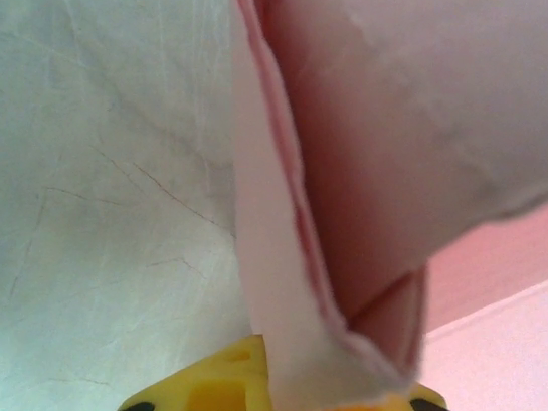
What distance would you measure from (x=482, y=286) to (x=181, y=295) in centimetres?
10.0

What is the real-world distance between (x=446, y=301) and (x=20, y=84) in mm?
134

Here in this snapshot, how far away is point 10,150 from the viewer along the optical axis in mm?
84

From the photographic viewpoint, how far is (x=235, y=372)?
0.072 m

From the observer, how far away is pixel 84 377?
0.109m

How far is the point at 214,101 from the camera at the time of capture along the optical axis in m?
0.112

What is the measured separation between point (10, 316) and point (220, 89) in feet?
0.256

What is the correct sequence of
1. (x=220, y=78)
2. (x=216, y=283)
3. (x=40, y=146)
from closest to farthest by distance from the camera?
(x=40, y=146) → (x=220, y=78) → (x=216, y=283)

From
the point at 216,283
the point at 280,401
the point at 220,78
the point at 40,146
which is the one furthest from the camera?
the point at 216,283

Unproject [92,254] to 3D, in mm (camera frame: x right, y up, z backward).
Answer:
(-47, -13, -101)

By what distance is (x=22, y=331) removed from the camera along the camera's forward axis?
0.095 meters

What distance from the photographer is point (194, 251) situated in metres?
0.122

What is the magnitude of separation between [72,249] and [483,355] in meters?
0.134

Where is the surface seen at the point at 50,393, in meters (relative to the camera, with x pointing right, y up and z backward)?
(-0.060, -0.050, -0.104)

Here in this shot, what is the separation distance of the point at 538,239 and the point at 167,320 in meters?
0.134

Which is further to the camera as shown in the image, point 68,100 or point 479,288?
point 479,288

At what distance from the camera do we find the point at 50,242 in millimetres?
94

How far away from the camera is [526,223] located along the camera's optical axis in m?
0.145

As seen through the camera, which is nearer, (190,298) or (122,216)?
(122,216)

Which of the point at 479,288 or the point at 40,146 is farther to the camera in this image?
the point at 479,288

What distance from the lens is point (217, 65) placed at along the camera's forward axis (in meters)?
0.109

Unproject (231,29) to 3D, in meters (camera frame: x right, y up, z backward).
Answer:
(-0.011, 0.047, -0.105)
